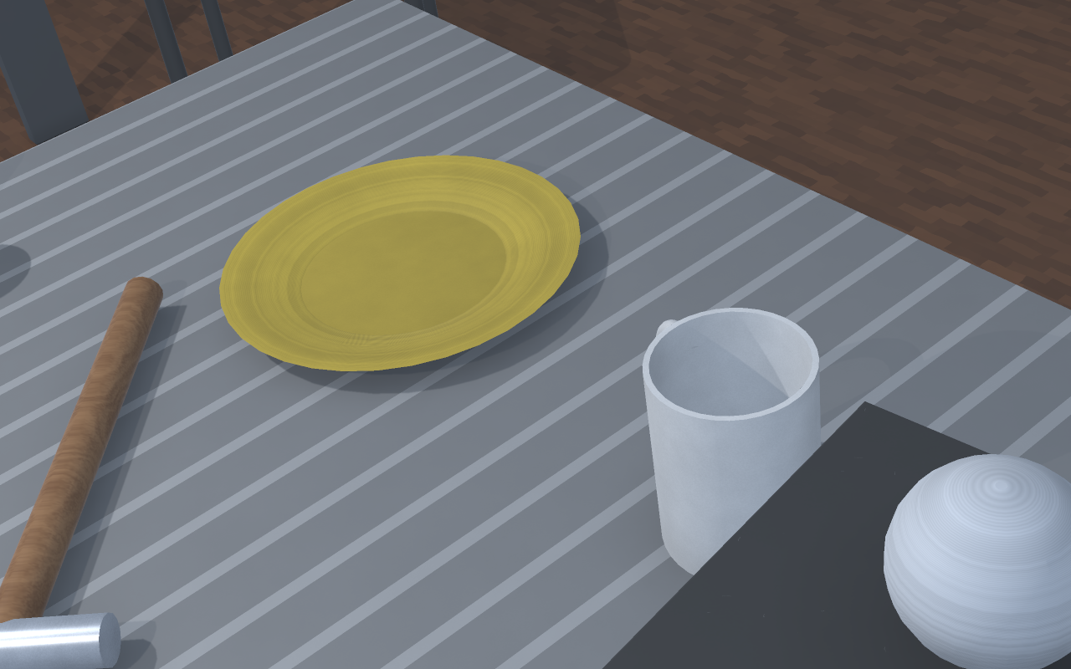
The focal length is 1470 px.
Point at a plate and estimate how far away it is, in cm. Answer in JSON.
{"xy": [399, 263], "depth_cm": 95.3}
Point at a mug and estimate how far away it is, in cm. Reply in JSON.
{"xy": [720, 451], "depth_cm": 65.2}
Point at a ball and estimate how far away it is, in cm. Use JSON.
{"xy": [985, 563], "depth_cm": 35.7}
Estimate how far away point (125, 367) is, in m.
0.880
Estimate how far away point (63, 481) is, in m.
0.797
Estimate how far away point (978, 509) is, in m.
0.363
